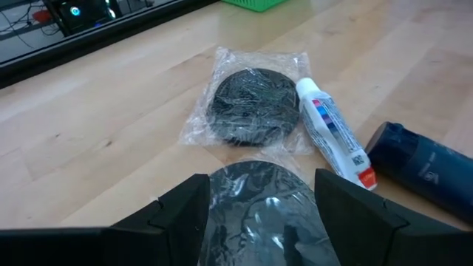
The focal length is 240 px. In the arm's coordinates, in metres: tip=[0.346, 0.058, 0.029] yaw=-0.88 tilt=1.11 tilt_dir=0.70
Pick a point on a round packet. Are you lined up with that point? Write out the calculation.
Round packet: pixel (254, 199)
Spot straight below the gripper: (258, 204)
Offset right in the picture ~ -0.002 m
Offset up in the picture ~ 0.003 m
Picture right, in the arm's axes = (cos(yaw), sin(yaw)) = (cos(-0.88), sin(-0.88)) = (0.637, -0.771)
Picture up, in the arm's axes = (-sin(yaw), cos(yaw)) = (0.771, 0.637)
Move = offset right * picture right + offset up * picture up = -0.002 * (0.637, -0.771) + 0.003 * (0.771, 0.637) = (0.001, 0.003) m
Goal = tip + move = (0.346, 0.058) + (0.001, 0.003) = (0.347, 0.061) m
Distance to move = sqrt(0.001**2 + 0.003**2) = 0.003 m
Lined up (within 0.02 m)? 0.003 < 0.02, so yes
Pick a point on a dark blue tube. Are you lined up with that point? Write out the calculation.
Dark blue tube: pixel (421, 166)
Spot straight below the gripper: (258, 204)
Offset right in the picture ~ 0.086 m
Offset up in the picture ~ 0.013 m
Picture right, in the arm's axes = (cos(yaw), sin(yaw)) = (cos(-0.88), sin(-0.88)) = (0.637, -0.771)
Picture up, in the arm's axes = (-sin(yaw), cos(yaw)) = (0.771, 0.637)
Move = offset right * picture right + offset up * picture up = 0.086 * (0.637, -0.771) + 0.013 * (0.771, 0.637) = (0.065, -0.058) m
Goal = tip + move = (0.346, 0.058) + (0.065, -0.058) = (0.411, 0.000) m
Distance to move = sqrt(0.065**2 + (-0.058)**2) = 0.087 m
Lined up (within 0.02 m)? 0.087 >= 0.02, so no
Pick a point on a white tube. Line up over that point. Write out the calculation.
White tube: pixel (333, 129)
Spot straight below the gripper: (258, 204)
Offset right in the picture ~ 0.048 m
Offset up in the picture ~ 0.042 m
Picture right, in the arm's axes = (cos(yaw), sin(yaw)) = (cos(-0.88), sin(-0.88)) = (0.637, -0.771)
Picture up, in the arm's axes = (-sin(yaw), cos(yaw)) = (0.771, 0.637)
Move = offset right * picture right + offset up * picture up = 0.048 * (0.637, -0.771) + 0.042 * (0.771, 0.637) = (0.063, -0.010) m
Goal = tip + move = (0.346, 0.058) + (0.063, -0.010) = (0.409, 0.048) m
Distance to move = sqrt(0.063**2 + (-0.010)**2) = 0.064 m
Lined up to begin with (within 0.02 m)? 0.064 >= 0.02, so no
